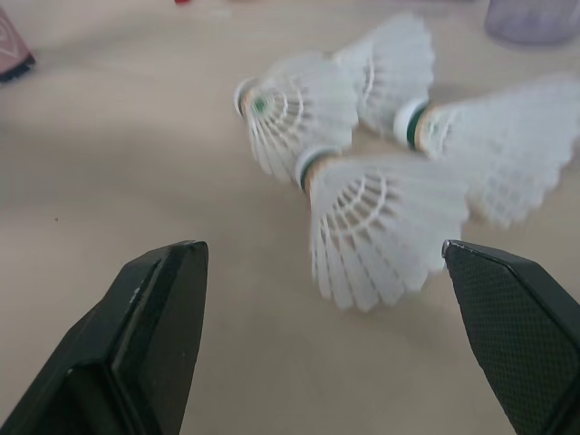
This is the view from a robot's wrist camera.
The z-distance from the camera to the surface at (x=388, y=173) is 15.0 cm.
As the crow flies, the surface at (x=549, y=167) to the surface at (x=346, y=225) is 10.2 cm.
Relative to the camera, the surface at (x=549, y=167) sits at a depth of 16.1 cm.
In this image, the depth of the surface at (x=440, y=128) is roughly 18.3 cm.
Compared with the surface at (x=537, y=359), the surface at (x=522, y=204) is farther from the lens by 9.7 cm.
